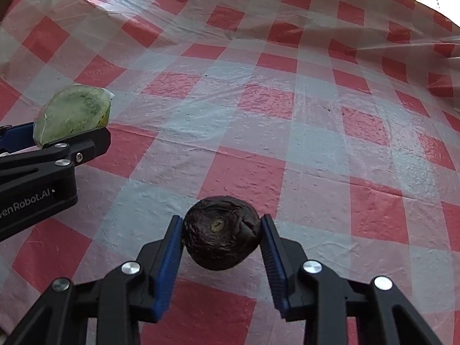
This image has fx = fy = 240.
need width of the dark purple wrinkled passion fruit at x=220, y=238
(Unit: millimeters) 37
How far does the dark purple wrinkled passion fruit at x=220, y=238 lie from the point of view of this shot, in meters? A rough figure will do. 0.10
